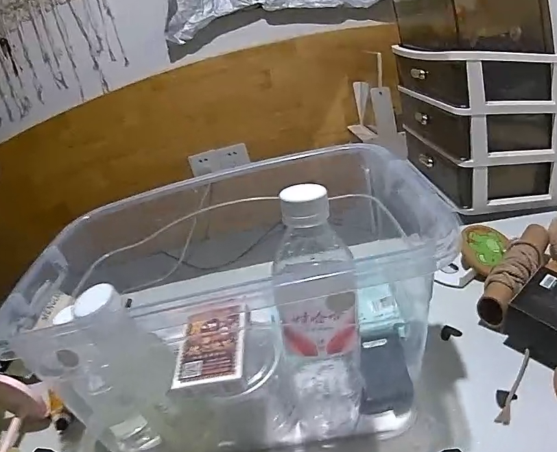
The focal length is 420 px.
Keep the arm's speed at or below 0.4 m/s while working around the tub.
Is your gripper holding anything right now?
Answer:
Nothing that can be seen.
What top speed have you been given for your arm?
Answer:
0.4 m/s
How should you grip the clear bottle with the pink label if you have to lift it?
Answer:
Hold it gently around the middle and keep it upright so the thin plastic doesn't get crushed.
Estimate how far from the lens the fish tank at pixel (472, 1) is. I need it in mm. Format: JSON
Answer:
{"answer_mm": 567}
What's the distance from my viewpoint to the spot at (126, 83) in mm? Format: JSON
Answer:
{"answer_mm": 1131}
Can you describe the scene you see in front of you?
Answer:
A clear plastic tub sits on a pale tabletop, holding upright bottles, a small printed box and a few other items. To the right are a roll wound with twine, a dark box and a small set of dark drawers in a white frame. Behind the tub are a wood-coloured panel and a wall socket.
